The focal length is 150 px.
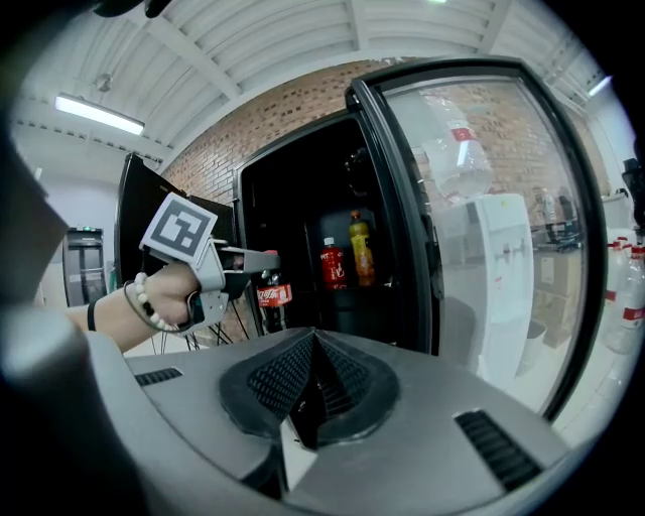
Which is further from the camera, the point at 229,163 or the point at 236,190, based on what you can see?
the point at 229,163

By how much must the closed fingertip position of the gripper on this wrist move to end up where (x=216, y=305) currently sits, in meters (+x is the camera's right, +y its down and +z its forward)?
(-0.129, 0.017, 0.061)

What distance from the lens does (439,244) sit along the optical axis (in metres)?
0.17

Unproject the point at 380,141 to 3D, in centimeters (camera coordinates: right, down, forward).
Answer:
(8.1, -15.2, 17.7)

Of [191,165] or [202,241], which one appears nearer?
[202,241]

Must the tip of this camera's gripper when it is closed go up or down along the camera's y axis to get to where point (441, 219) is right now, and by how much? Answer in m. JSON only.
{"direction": "up", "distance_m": 0.095}

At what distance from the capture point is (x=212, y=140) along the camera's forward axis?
131.2cm

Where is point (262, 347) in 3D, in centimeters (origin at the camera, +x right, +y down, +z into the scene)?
(-3.3, 5.3, 7.3)

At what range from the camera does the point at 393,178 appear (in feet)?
0.57

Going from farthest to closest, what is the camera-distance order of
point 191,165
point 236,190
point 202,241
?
point 191,165 > point 236,190 > point 202,241

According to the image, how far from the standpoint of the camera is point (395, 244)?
227mm

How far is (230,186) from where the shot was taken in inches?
47.66

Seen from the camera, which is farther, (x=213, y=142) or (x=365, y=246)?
(x=213, y=142)

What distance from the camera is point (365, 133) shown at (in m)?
0.24

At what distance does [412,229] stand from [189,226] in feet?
0.84

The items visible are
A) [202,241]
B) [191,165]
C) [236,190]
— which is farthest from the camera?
[191,165]

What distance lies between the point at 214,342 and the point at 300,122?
2295 millimetres

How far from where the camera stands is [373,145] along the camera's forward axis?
0.23 m

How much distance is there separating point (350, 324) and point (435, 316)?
0.47m

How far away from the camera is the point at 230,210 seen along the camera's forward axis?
104.5 cm

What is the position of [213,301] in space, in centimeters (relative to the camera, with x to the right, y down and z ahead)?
(-13.8, 6.4, 16.5)

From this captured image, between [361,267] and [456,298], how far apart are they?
30.4 centimetres

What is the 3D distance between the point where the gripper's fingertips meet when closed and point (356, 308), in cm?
52.4

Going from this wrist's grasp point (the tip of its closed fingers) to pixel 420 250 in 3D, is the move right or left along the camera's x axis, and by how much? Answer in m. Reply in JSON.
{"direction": "right", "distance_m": 0.122}

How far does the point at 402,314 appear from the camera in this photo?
0.23 m

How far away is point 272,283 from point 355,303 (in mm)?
440

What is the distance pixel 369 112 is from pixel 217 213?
3.594 ft
